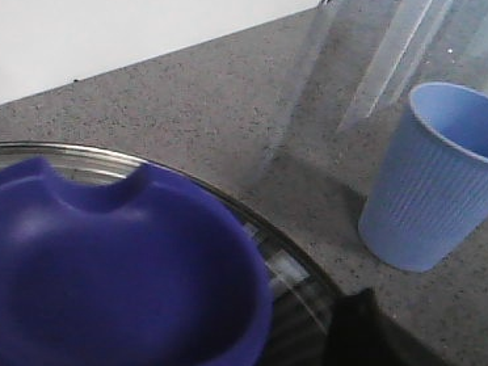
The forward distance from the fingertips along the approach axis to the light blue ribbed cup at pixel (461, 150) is 22.8 centimetres.
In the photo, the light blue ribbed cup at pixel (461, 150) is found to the right of the gripper.
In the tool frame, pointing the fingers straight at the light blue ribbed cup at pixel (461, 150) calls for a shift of 17.1 centimetres to the right and 4.9 centimetres down.
